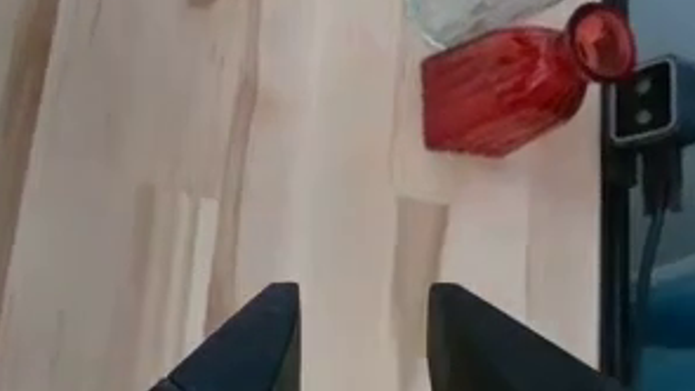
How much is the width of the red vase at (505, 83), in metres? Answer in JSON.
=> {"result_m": 0.054}
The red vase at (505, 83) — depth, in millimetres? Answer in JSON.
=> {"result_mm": 360}
